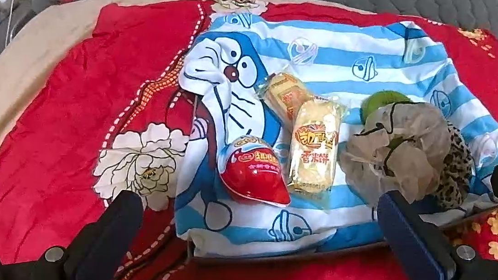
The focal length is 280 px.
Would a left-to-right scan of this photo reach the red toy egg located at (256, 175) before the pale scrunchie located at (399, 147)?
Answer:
Yes.
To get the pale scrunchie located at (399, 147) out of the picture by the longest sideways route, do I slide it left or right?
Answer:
Left.
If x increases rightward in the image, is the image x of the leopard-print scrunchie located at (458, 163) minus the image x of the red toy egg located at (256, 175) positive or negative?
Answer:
Positive.
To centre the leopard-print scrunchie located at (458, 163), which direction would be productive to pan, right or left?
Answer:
Right.
